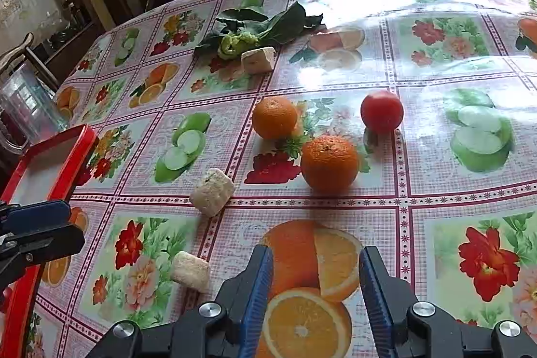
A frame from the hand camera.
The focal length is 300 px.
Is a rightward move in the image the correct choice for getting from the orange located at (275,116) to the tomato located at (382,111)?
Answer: Yes.
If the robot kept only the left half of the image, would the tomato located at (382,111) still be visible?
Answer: No.
